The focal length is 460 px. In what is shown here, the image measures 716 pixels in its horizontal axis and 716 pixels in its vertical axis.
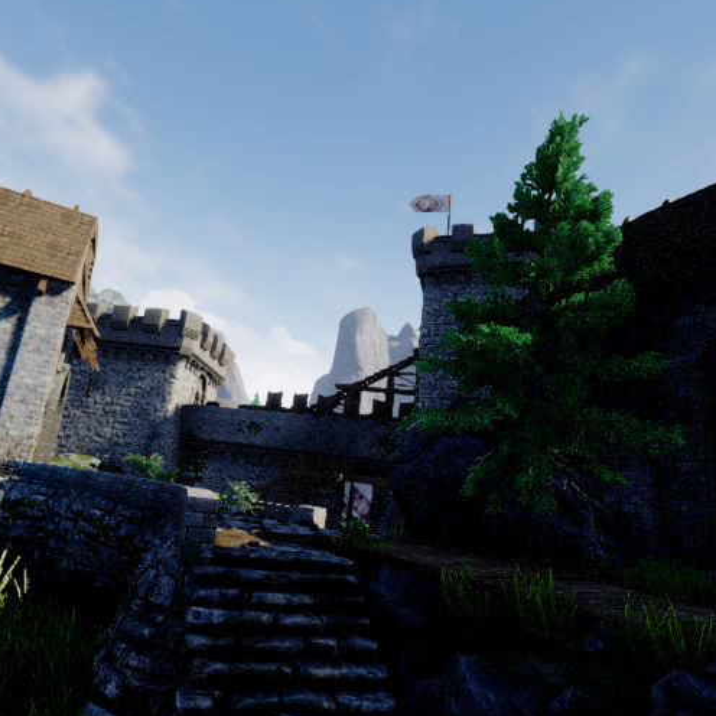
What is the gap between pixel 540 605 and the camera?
463 centimetres

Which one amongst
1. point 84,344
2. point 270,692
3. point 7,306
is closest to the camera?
point 270,692

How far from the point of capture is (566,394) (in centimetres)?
899

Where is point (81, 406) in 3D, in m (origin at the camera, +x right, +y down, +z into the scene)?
(-20.61, 3.64, 32.80)

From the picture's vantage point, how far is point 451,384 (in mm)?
29473

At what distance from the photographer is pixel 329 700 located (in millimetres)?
4544

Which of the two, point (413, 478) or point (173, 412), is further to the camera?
point (173, 412)

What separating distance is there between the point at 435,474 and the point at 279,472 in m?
24.3

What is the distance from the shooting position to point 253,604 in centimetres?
545

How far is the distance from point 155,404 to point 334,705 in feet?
105

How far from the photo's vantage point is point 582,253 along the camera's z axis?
9344 millimetres

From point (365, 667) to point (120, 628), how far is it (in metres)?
2.93

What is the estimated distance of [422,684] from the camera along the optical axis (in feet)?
16.4

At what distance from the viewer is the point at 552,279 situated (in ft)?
31.3

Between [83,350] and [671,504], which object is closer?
[671,504]

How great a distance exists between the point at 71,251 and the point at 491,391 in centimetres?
1333

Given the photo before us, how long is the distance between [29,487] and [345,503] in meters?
18.2

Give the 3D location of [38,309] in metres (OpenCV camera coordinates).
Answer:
(-9.46, -1.41, 13.02)

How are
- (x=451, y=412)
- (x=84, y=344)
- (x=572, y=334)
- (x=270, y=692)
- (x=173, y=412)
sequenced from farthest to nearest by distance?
(x=173, y=412)
(x=84, y=344)
(x=451, y=412)
(x=572, y=334)
(x=270, y=692)

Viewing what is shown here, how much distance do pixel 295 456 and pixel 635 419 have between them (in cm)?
2709

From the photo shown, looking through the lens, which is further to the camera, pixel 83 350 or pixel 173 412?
pixel 173 412

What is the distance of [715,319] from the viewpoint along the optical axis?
32.2 feet

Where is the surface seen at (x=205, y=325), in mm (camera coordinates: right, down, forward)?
(-12330, -2555, 36493)
